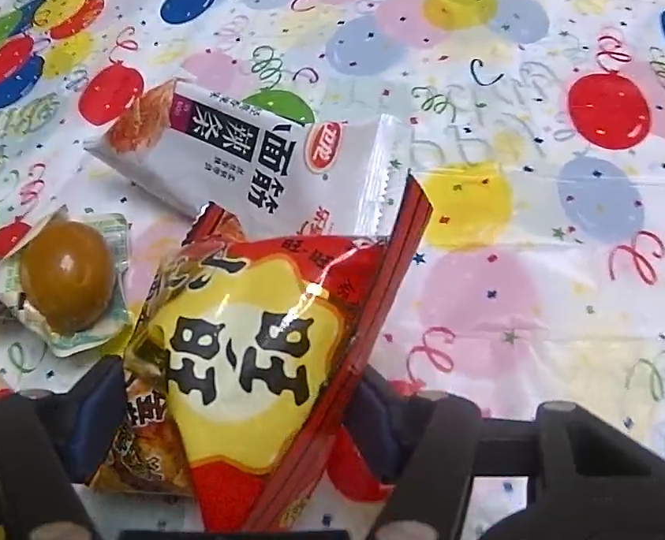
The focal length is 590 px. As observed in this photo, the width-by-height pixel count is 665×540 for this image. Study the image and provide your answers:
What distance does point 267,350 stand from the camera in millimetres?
117

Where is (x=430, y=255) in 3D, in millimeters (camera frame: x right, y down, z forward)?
(37, -5, 223)

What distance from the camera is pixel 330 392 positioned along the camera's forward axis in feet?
0.386

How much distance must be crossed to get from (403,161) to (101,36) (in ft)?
0.730

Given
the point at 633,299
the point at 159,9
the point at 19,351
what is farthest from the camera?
the point at 159,9

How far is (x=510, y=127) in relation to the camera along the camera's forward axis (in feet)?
0.823

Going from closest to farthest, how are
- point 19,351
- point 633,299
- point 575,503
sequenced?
point 575,503 < point 633,299 < point 19,351

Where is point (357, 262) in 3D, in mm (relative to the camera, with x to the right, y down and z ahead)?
(5, -1, 126)

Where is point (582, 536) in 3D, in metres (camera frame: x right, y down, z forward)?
(0.029, 0.030, 0.058)

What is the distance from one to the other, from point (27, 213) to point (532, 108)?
0.249m

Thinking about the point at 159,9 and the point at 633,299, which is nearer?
the point at 633,299

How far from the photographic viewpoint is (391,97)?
269 mm

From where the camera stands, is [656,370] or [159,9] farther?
[159,9]

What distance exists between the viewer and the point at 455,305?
0.211 metres

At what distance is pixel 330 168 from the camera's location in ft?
0.691

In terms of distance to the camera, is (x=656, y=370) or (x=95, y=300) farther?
(x=95, y=300)

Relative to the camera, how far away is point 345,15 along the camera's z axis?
309 millimetres

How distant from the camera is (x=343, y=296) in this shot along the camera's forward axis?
0.123 m

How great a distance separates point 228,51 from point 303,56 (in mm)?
44

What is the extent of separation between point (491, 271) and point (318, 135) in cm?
8.2

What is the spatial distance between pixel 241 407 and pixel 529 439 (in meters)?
0.055

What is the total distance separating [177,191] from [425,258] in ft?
0.336

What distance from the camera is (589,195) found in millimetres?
227
